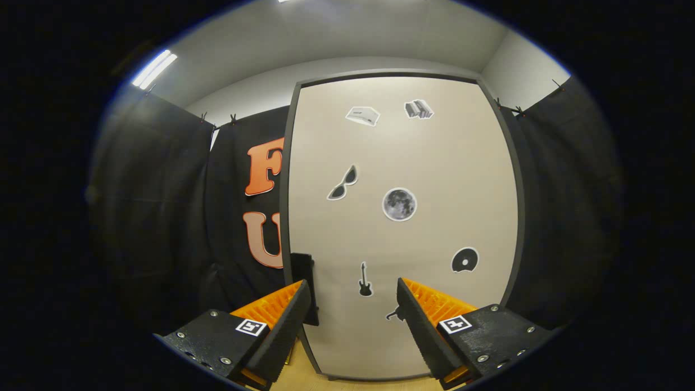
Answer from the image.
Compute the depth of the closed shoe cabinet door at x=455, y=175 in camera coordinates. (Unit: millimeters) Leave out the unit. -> 224
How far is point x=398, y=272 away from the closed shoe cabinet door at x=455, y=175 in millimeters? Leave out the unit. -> 173
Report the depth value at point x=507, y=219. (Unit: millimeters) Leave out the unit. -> 194
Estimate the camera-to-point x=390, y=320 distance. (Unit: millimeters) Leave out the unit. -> 214
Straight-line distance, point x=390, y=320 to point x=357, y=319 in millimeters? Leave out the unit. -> 52
